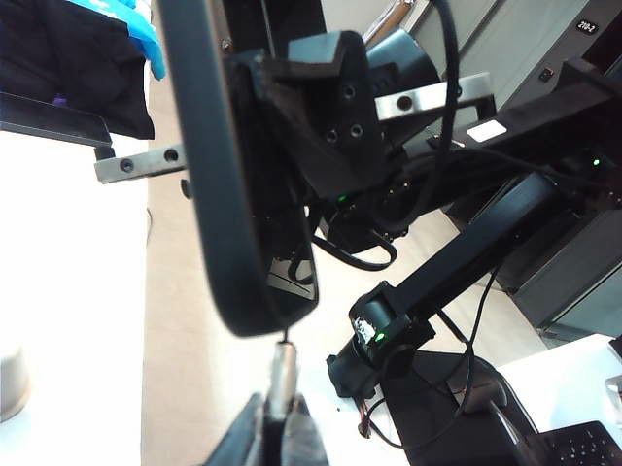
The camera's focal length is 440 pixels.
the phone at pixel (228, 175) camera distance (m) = 0.074
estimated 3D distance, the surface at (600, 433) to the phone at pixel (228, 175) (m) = 0.805
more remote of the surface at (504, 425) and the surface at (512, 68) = surface at (512, 68)
